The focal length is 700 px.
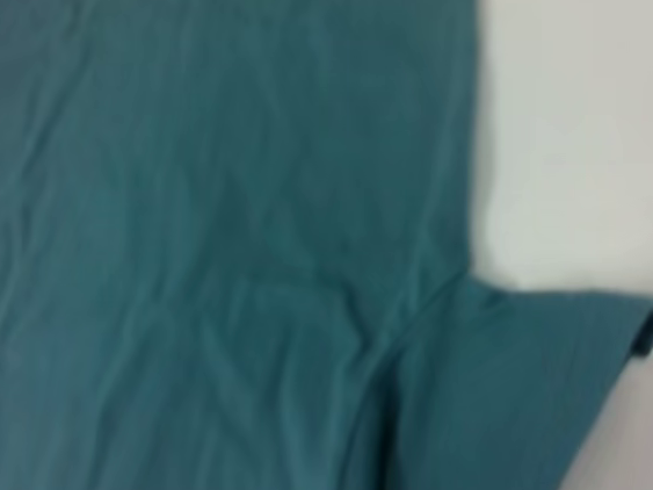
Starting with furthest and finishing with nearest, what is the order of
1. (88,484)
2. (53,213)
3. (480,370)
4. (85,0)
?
1. (85,0)
2. (53,213)
3. (88,484)
4. (480,370)

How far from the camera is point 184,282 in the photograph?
1.064ft

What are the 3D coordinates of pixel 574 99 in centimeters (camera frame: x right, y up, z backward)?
(9.8, 5.7, -27.8)

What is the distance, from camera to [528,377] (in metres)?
0.24

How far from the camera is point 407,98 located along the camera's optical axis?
31.2 centimetres

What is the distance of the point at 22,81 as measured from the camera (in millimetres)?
444

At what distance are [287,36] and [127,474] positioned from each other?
221 mm

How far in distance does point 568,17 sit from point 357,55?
9.5 cm

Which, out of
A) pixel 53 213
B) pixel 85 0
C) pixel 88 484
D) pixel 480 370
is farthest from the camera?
pixel 85 0

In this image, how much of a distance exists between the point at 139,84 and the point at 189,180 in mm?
82

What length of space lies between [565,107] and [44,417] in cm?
26.6

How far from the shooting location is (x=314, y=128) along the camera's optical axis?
12.89 inches

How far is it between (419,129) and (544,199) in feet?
0.21

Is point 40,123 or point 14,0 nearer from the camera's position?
point 40,123

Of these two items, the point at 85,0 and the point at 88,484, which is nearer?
the point at 88,484

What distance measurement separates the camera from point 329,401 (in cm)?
27.0

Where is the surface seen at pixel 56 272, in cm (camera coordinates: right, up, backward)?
(-13.9, -1.4, -36.3)

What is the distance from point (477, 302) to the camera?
26.1 centimetres

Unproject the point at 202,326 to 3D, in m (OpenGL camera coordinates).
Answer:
(-0.055, -0.036, -0.310)

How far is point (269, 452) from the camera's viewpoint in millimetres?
274

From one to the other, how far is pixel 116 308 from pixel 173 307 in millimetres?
33

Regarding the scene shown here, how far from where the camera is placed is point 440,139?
0.30 m
